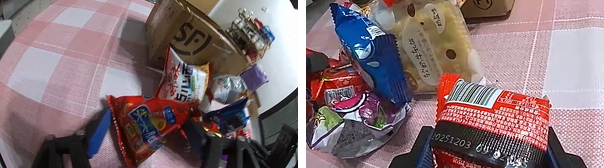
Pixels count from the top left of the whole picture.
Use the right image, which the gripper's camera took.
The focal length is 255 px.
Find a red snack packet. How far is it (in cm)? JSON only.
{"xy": [492, 131], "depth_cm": 10.1}
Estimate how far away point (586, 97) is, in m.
0.169
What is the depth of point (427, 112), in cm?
20.8
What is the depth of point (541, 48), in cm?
21.7
